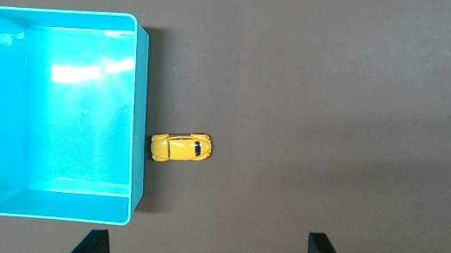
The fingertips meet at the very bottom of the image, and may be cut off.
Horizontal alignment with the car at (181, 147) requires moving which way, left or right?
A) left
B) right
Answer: A
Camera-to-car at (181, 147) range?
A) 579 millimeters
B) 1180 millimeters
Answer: A
